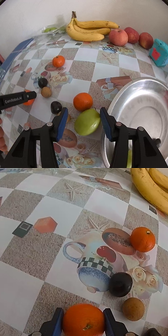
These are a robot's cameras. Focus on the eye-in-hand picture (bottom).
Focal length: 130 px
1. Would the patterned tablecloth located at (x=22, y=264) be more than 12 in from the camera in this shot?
no
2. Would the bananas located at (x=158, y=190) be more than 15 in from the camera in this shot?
no
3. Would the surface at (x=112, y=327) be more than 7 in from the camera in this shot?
no
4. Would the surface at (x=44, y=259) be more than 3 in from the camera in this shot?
yes
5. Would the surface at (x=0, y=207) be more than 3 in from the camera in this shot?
yes
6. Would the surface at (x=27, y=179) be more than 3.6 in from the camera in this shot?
yes
